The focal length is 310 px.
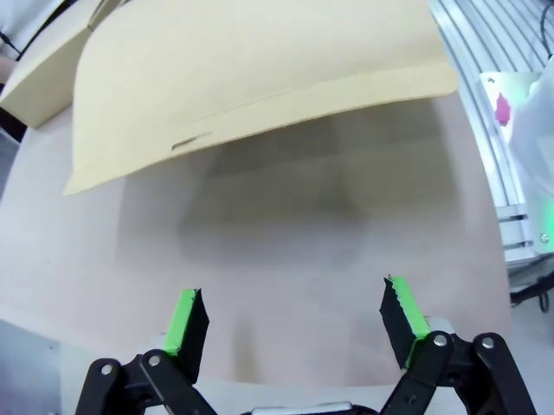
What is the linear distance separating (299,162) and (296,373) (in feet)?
0.46

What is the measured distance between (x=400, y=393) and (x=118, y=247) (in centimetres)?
22.1

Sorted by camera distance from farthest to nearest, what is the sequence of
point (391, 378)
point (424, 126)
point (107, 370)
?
1. point (424, 126)
2. point (391, 378)
3. point (107, 370)

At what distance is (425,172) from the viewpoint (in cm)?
19.3

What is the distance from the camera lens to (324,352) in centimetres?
16.5

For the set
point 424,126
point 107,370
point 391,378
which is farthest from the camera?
point 424,126

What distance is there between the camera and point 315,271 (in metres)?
0.18

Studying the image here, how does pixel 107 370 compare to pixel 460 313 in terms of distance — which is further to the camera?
pixel 460 313

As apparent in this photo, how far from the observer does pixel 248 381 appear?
167 mm

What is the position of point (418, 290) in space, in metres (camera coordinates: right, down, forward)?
(0.086, 0.044, 0.165)

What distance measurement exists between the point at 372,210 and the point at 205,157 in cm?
13.4

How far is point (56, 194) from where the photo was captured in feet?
0.92

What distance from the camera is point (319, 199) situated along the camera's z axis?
20.5 centimetres

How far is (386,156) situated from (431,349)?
0.489ft

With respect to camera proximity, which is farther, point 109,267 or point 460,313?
point 109,267

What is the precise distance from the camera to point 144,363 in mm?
87

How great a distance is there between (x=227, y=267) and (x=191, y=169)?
0.09 m

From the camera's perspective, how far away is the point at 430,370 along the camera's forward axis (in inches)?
3.08

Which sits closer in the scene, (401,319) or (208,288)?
(401,319)

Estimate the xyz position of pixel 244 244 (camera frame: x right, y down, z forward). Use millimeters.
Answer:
(-16, 19, 202)

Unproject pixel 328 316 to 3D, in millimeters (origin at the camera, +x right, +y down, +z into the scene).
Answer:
(34, 59, 173)

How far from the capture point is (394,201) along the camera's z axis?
0.19 m

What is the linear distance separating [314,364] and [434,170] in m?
0.15
